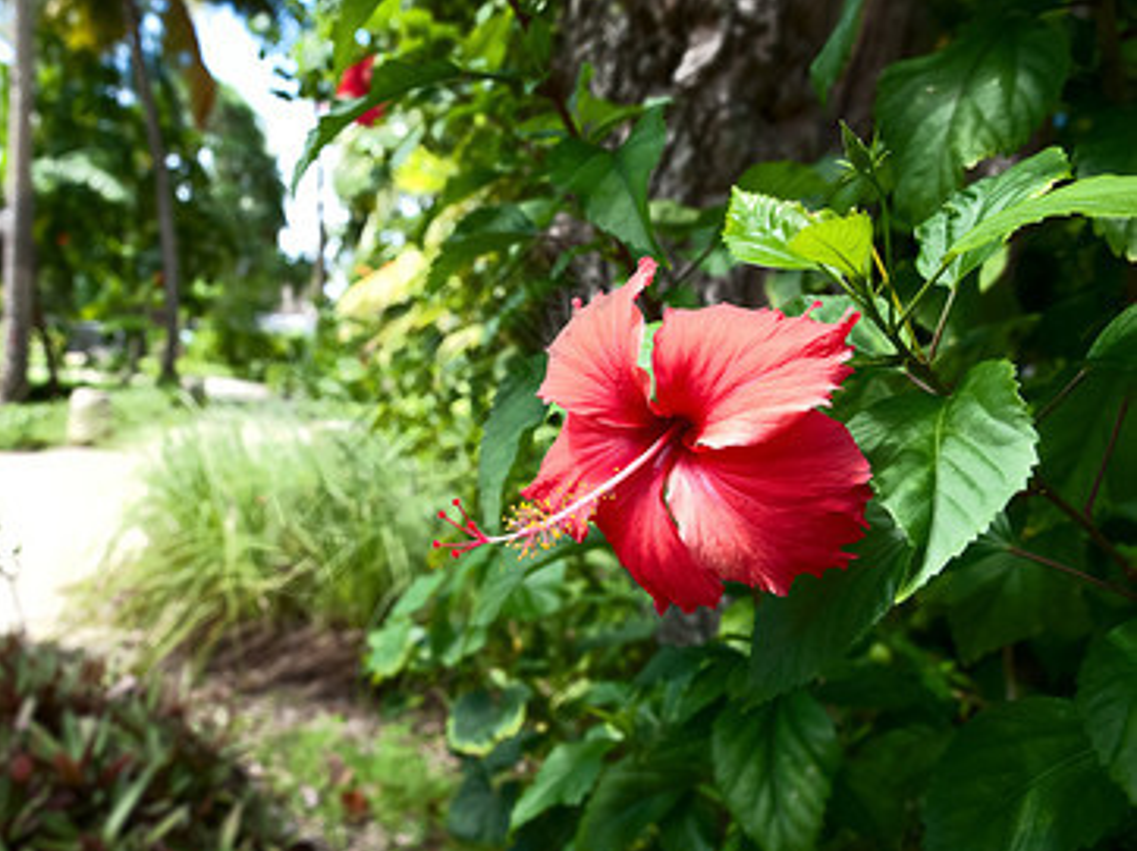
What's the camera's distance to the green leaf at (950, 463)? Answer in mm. Depth: 419 millimetres.
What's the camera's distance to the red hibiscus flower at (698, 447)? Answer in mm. Depth: 433 millimetres.
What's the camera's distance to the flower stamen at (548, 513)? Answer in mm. Depth: 459 millimetres.
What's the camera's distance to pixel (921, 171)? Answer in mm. Depth: 519 millimetres.
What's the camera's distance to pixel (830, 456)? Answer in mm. Depth: 412 millimetres.
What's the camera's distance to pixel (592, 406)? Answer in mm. Depth: 442 millimetres.
